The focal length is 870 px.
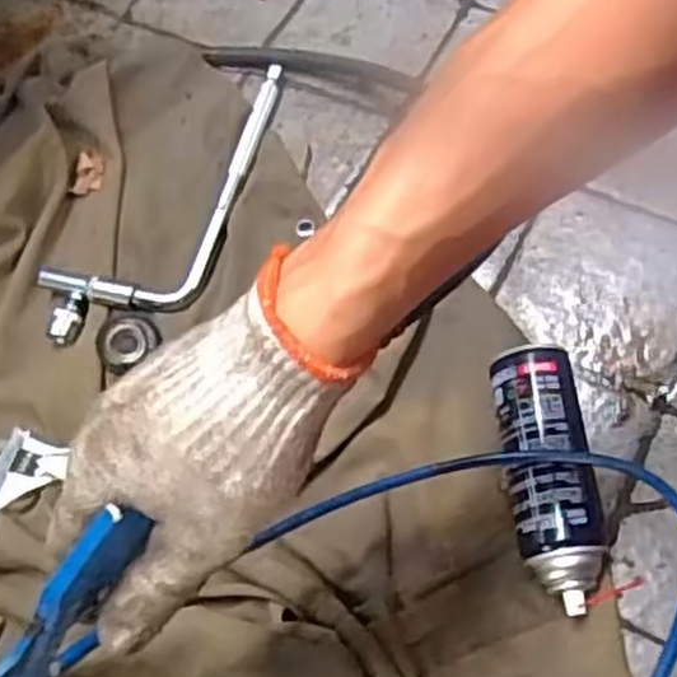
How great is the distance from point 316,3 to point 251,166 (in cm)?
20.3

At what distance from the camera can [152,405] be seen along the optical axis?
0.346 m

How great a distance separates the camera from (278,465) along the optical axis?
0.340 m

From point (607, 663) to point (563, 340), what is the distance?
23.5 cm

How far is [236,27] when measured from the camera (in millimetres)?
840

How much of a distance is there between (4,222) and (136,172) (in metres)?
0.113

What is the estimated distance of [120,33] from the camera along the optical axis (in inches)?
33.34

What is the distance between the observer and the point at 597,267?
0.682 m

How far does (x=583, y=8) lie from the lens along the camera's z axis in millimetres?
311

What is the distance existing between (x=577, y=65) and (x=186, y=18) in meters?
0.623

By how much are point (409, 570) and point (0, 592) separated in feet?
0.932

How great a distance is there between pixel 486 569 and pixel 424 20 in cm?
50.6

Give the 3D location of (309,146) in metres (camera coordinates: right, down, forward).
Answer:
(-0.022, -0.171, 0.778)

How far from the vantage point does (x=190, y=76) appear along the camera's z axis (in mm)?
819

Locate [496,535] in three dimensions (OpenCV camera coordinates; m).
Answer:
(0.114, 0.138, 0.613)

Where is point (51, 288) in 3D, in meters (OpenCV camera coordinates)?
(-0.225, -0.043, 0.745)

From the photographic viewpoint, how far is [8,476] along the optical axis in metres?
0.681

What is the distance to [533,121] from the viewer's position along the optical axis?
12.64 inches
